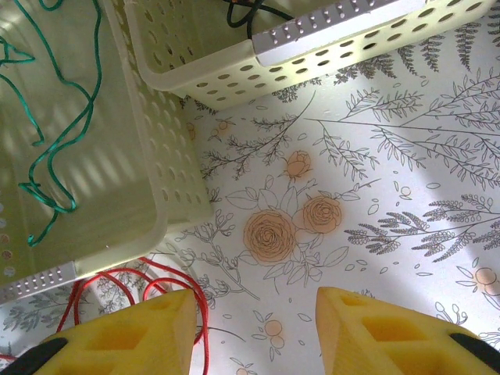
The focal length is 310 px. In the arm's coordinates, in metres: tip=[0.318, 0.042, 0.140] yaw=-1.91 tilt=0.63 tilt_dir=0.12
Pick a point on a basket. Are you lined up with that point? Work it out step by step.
Basket: pixel (133, 177)
Going straight down, the gripper lands at: (309, 257)
Gap right in the image ~ -0.145 m
Gap up in the image ~ 0.065 m
Image right, in the arm's axes = (cos(yaw), sin(yaw)) = (cos(-1.91), sin(-1.91)) = (-0.333, -0.943)
Image up, in the arm's axes = (-sin(yaw), cos(yaw)) = (0.943, -0.333)
Move = gap right * image right + gap up * image up = -0.145 * (-0.333, -0.943) + 0.065 * (0.943, -0.333) = (0.110, 0.115) m
Target = tip + move = (0.318, 0.042) + (0.110, 0.115) = (0.428, 0.157) m
Length of the move = sqrt(0.110**2 + 0.115**2) = 0.159 m
Lined up (within 0.02 m)? 0.159 >= 0.02, so no
